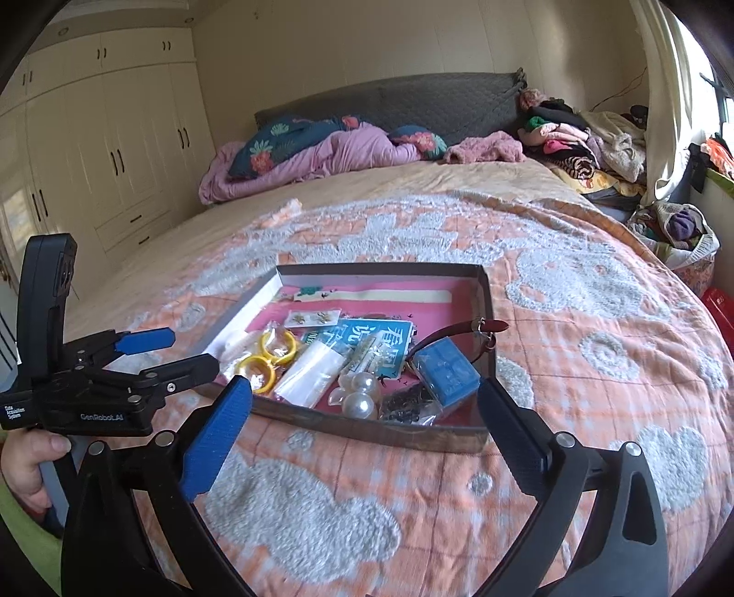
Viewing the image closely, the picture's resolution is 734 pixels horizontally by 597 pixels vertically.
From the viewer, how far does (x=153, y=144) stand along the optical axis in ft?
5.412

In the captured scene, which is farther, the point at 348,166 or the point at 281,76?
the point at 281,76

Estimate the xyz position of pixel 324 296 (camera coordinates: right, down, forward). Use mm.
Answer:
(-56, -7, 392)

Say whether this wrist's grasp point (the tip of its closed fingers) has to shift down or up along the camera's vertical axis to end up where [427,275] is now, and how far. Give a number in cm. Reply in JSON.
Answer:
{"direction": "up", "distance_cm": 7.0}

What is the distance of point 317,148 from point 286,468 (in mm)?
1536

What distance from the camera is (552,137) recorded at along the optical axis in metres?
1.051

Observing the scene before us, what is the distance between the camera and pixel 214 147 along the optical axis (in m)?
2.359

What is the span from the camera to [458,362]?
0.181 meters

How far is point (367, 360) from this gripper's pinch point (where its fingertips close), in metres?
0.116

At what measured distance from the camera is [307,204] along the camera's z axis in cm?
93.1

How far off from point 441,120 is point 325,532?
2.085 metres

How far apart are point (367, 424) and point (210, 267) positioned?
0.569m

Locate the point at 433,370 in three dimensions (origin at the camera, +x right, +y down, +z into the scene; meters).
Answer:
(0.046, 0.046, 0.179)

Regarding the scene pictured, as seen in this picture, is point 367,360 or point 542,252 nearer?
point 367,360

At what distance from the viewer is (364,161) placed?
135.4 centimetres

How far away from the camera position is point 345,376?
8.93 inches

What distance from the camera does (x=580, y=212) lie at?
486 millimetres

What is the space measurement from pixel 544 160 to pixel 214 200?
6.420ft

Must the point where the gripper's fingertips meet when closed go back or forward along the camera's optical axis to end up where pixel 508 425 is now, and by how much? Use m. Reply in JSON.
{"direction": "back", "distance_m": 0.049}

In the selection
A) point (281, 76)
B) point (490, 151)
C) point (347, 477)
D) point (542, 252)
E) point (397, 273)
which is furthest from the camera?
point (281, 76)

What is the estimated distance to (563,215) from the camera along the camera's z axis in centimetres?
49.7

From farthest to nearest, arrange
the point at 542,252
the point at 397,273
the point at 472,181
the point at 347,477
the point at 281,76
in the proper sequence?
the point at 281,76 > the point at 472,181 > the point at 542,252 > the point at 397,273 > the point at 347,477

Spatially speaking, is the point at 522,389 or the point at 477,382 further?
the point at 522,389

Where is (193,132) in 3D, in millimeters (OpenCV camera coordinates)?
(-1700, -1675, 2051)

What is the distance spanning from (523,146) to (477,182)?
3.308ft

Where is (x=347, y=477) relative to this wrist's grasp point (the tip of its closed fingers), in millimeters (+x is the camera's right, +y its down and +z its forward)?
(-14, 96, 54)

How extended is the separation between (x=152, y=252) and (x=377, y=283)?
112.8 cm
